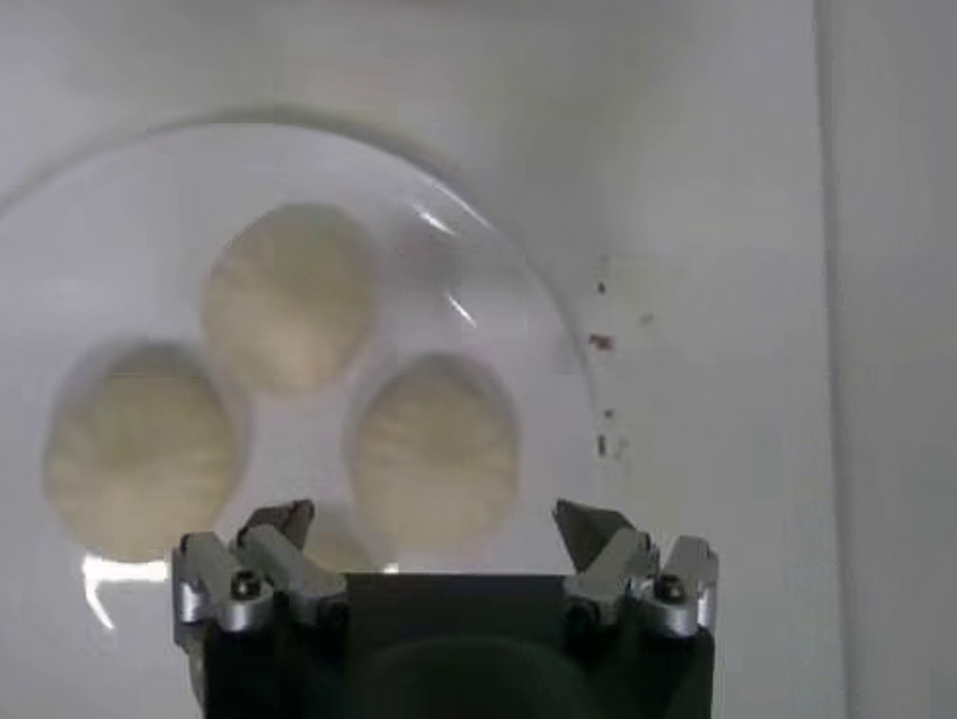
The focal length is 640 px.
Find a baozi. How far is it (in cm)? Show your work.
Location: (434, 448)
Edge pixels: (434, 356), (434, 551)
Size in the image = 551 - 356 = 195 px
Physical size ≈ 9.7 cm
Distance = focal length · physical size / size in the image = 640 · 9.7 / 195 = 31.8 cm
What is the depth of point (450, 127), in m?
0.339
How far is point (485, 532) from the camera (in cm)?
32.5
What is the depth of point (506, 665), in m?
0.130
